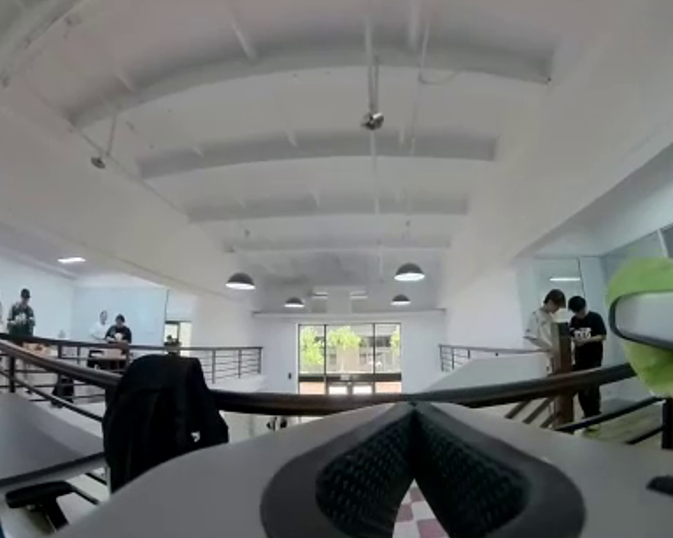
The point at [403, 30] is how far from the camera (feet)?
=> about 5.9 feet
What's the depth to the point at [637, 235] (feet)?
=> about 6.6 feet
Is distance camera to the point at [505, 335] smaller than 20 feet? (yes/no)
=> yes
